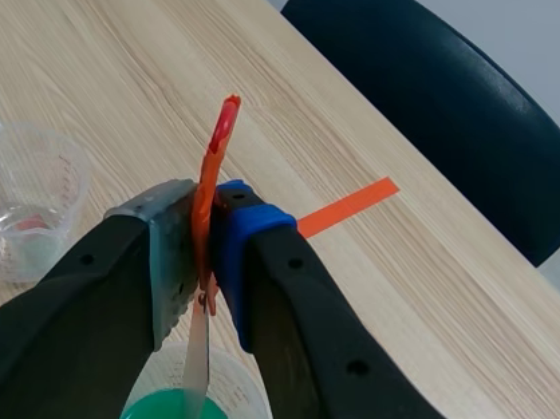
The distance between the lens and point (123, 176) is 45.8 centimeters.
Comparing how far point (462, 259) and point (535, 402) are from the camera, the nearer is point (535, 402).
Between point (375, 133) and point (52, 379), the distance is 54.1 centimeters.
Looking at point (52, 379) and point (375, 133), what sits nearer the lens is point (52, 379).
